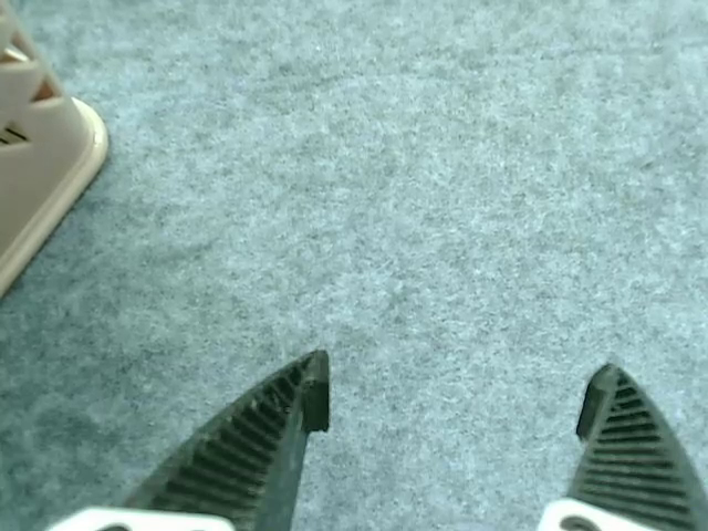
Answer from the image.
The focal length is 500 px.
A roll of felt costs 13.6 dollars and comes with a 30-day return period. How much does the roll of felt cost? The roll of felt costs 13.6 dollars.
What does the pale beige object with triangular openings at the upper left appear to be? A plastic basket or bin
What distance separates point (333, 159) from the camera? around 18.3 centimeters
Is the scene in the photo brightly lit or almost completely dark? Brightly lit
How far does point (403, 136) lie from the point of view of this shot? around 18.9 centimeters
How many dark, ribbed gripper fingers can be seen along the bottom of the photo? Two
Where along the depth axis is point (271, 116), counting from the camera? around 18.6 centimeters
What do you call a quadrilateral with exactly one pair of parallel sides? A trapezoid (trapezium in British English)
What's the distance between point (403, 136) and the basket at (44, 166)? around 11.9 centimeters
